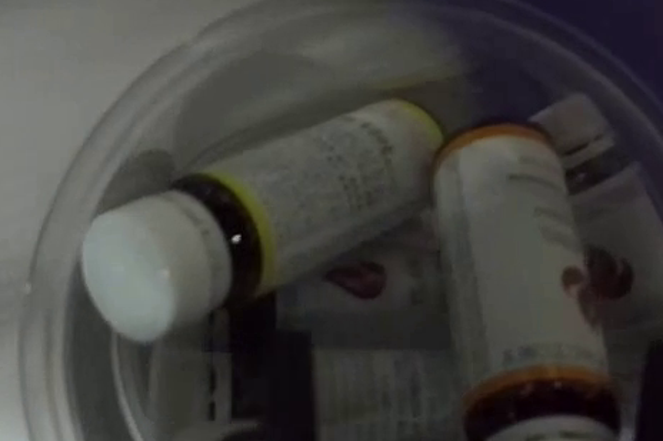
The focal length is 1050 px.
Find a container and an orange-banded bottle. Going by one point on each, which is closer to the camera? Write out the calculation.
Container: at (323, 49), depth ~ 23.9 cm
Orange-banded bottle: at (539, 408), depth ~ 15.4 cm
Comparison: 15.4 < 23.9
Closer: orange-banded bottle
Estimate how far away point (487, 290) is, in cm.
16.9
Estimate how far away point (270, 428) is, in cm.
13.0
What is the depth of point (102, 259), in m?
0.163
